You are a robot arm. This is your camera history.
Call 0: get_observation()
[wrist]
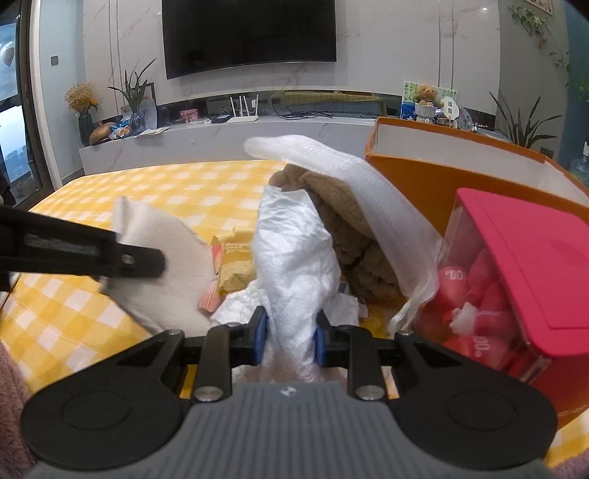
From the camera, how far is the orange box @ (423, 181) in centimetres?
19.2
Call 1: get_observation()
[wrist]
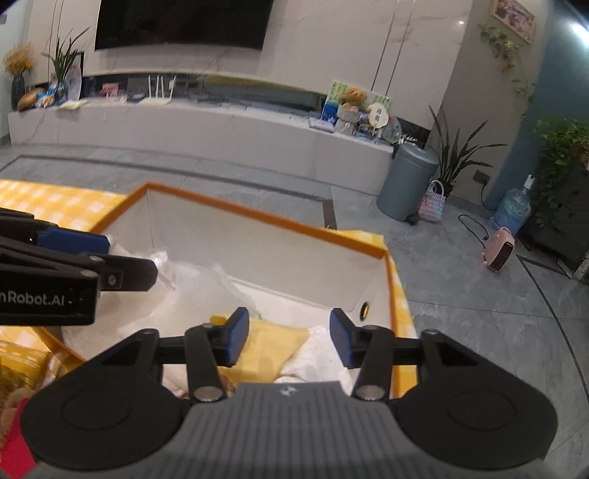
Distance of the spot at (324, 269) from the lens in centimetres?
31.1
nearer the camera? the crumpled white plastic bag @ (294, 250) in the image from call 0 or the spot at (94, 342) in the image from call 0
crumpled white plastic bag @ (294, 250) in the image from call 0
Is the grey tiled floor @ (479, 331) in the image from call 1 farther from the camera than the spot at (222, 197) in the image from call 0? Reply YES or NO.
YES
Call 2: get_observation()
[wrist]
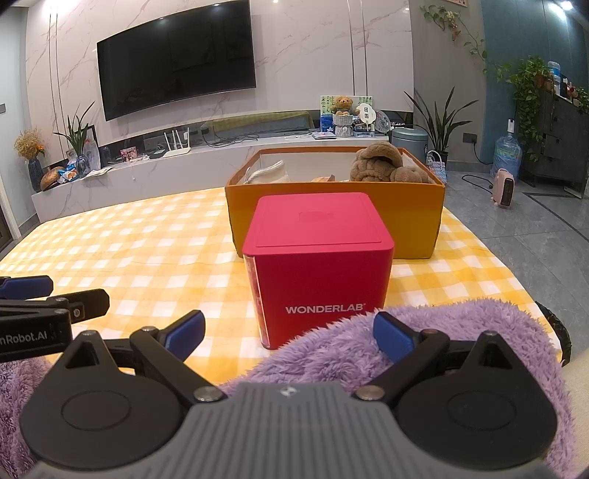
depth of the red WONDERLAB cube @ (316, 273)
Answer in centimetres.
21.4
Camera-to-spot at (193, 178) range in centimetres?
181.2
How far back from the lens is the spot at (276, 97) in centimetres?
175.9
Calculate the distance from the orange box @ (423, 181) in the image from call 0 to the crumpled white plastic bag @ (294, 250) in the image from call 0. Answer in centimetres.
13.7
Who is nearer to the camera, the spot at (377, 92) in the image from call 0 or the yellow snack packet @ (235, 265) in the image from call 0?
yellow snack packet @ (235, 265) in the image from call 0
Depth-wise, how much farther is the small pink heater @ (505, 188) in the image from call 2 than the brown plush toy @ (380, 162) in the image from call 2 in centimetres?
94.0
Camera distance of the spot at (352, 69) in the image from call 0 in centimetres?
149.1
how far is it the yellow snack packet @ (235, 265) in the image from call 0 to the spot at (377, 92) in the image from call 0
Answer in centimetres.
181.6
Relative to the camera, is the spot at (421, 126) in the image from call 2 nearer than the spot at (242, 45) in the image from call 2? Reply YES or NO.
NO
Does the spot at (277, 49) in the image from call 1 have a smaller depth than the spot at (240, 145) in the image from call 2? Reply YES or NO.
YES
